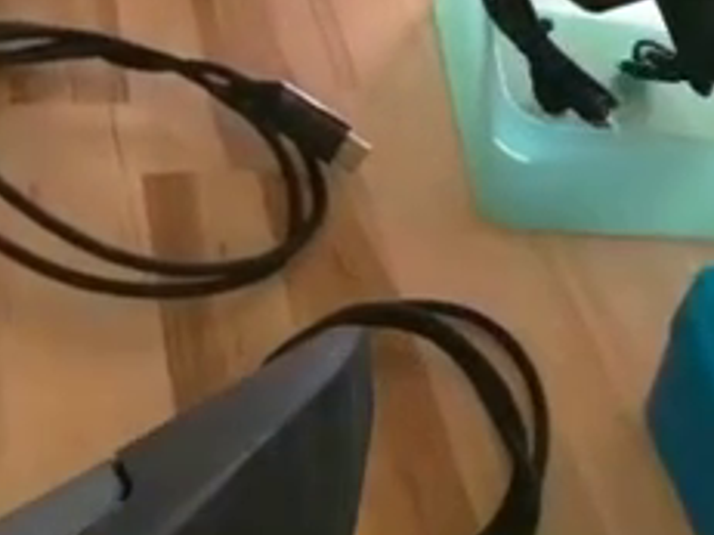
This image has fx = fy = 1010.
**Question:** If I'm looking through this camera, how far away is the spot at (394, 261)? No need to be exact.
**Answer:** 0.41 metres

**Question:** Which one is closer up, the spot at (242, 425) or the spot at (137, 69)?
**Answer:** the spot at (242, 425)

**Question:** Where along the depth axis is the spot at (505, 115), counting from the camera? No need to be exact.
**Answer:** 0.39 metres

**Question:** distance from camera to the spot at (134, 264)? No need to be exact.
**Answer:** 0.37 metres

**Question:** Next, the distance between the spot at (505, 115) and the spot at (323, 480). No need to be exact.
**Answer:** 0.31 metres

